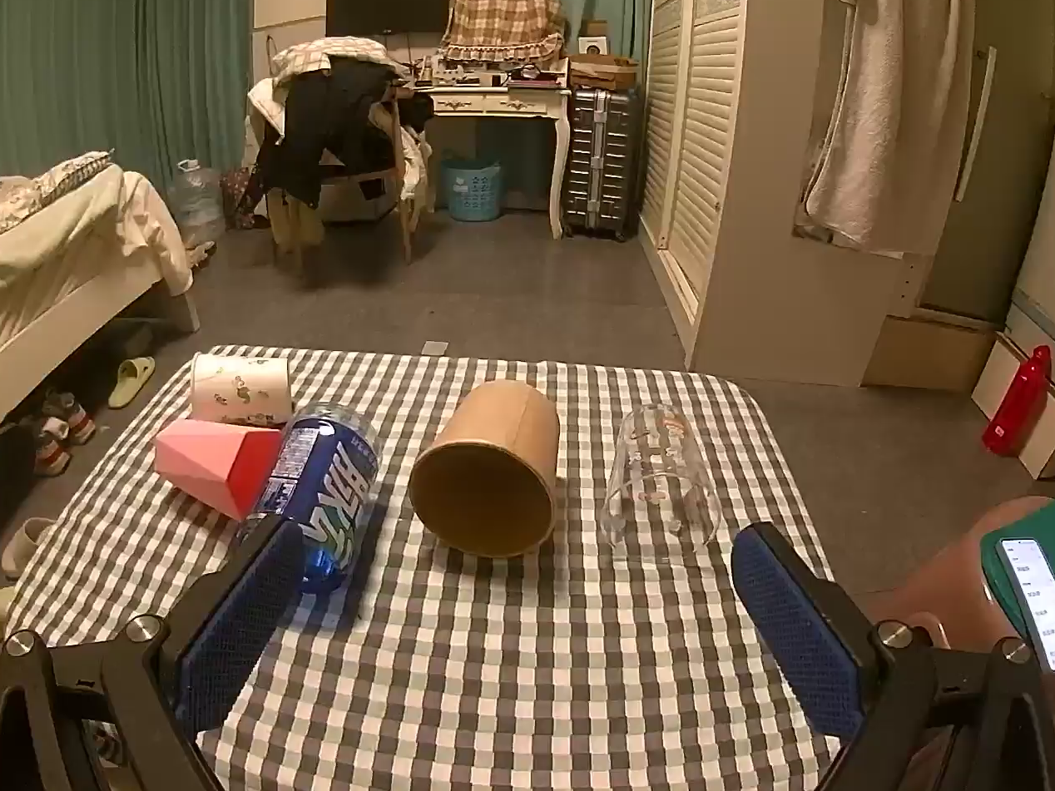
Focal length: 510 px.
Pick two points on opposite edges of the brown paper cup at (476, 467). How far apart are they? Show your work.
Physical span: about 8.2 cm
Endpoints: (413, 465), (556, 471)
Span in the image = sqrt((556 - 413)^2 + (471 - 465)^2) = 143 px
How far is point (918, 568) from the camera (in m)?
0.839
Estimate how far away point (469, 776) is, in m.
0.189
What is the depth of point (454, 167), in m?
2.444
